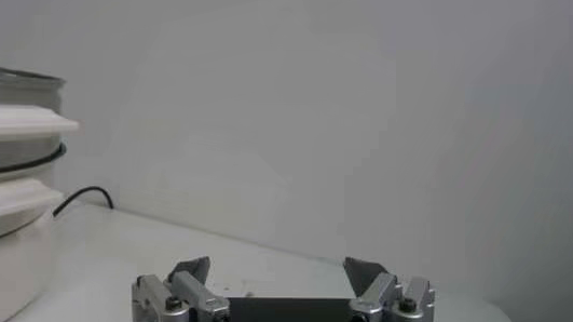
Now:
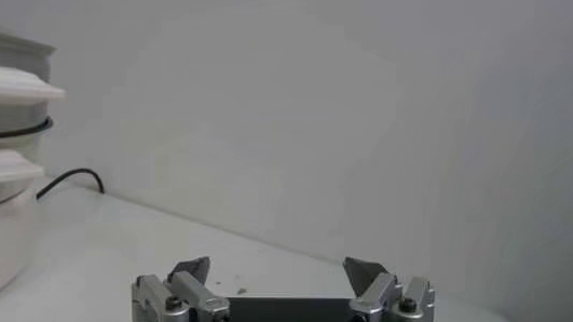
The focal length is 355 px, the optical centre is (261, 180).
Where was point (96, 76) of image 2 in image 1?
[100, 98]
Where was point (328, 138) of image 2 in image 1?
[323, 146]
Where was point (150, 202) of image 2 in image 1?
[157, 215]
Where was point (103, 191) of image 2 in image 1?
[112, 207]
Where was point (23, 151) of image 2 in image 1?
[42, 179]
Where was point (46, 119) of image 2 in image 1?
[60, 145]
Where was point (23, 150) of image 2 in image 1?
[41, 178]
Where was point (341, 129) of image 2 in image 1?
[334, 137]
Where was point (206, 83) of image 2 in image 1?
[205, 100]
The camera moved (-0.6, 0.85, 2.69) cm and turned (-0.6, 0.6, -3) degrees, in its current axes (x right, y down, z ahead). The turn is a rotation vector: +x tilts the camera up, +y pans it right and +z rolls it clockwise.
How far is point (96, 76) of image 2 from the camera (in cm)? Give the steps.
Same point in image 1: (100, 98)
Lens distortion: small
Corrected for the turn = (100, 98) rotated by (0.6, -0.6, 3) degrees = (100, 85)
Shift in y = 85 - 76 = 9 px, too small to triangulate
Depth ~ 57.7 cm
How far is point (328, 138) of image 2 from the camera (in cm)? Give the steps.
Same point in image 1: (323, 146)
Lens distortion: small
Corrected for the turn = (323, 146) rotated by (0.6, -0.6, 3) degrees = (321, 146)
Shift in y = 146 - 138 = 8 px, too small to triangulate
Depth ~ 50.2 cm
